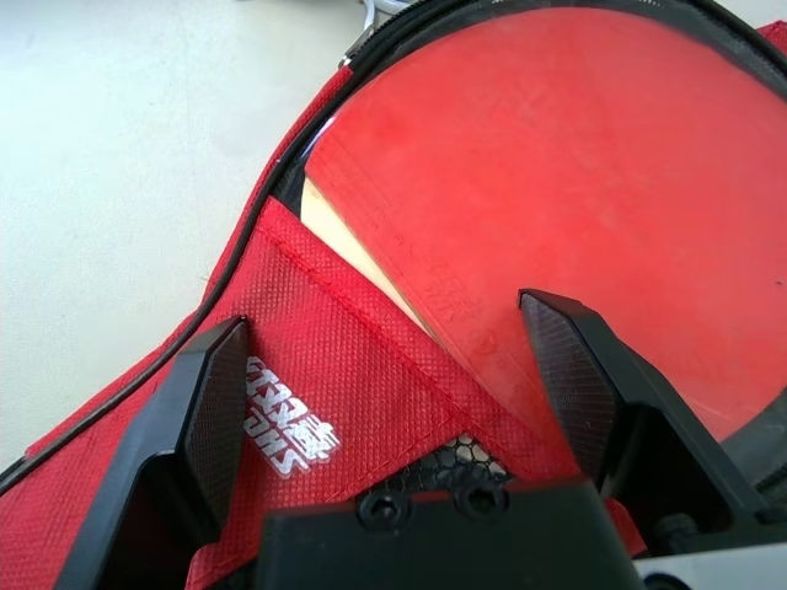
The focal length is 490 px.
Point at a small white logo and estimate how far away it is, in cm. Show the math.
Pixel: (290, 436)
Edge pixels: (256, 443), (298, 398)
Size in pixels = √((298 − 256)² + (443 − 398)²) = 62 px
Real size ≈ 1.3 cm
Distance from the camera = focal length × real size ÷ size in pixels = 490 × 1.3 ÷ 62 = 10.3 cm
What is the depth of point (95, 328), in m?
0.141
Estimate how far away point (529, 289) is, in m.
0.120
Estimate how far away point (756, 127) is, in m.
0.130
